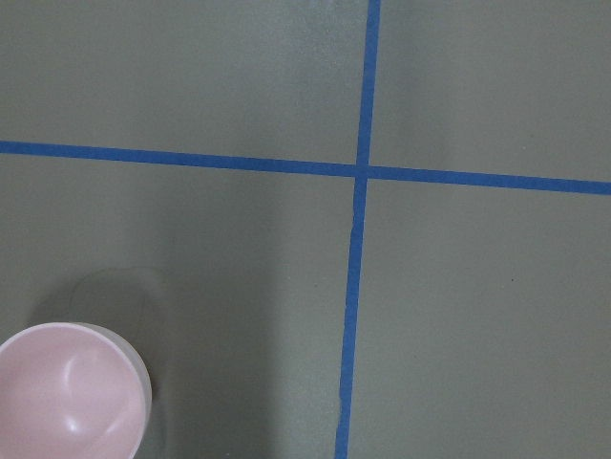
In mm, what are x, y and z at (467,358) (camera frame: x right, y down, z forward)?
(126, 102, 344)

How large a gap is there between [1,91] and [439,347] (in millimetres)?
415

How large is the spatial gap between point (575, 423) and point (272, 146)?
1.047 feet

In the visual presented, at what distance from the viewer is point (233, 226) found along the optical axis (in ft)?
1.164

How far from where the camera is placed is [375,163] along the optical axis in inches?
13.68

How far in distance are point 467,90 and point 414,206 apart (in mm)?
98

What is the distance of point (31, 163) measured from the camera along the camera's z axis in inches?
14.36

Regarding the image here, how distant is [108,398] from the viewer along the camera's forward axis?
1.133 ft

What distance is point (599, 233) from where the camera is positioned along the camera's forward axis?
0.337m

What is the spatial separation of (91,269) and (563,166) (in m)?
0.385

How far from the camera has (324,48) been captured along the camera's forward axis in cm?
34.9

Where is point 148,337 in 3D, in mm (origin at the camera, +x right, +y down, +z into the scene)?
(-129, 89, 360)

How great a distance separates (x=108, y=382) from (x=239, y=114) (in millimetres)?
237

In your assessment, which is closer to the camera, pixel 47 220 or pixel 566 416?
pixel 566 416

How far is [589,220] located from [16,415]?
1.504ft

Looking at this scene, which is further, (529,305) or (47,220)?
(47,220)

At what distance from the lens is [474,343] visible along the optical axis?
0.343m

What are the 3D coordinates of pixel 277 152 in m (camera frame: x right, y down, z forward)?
(-0.023, -0.060, 0.352)

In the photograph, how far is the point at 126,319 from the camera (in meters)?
0.361

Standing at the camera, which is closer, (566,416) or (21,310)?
(566,416)

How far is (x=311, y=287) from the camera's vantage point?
35.1 centimetres
